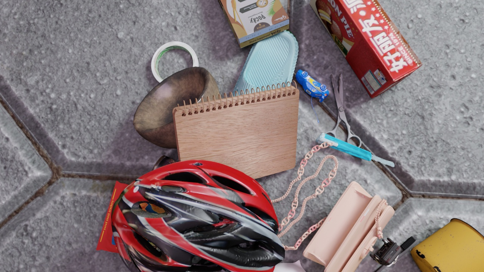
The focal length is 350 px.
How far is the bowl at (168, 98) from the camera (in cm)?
62.0
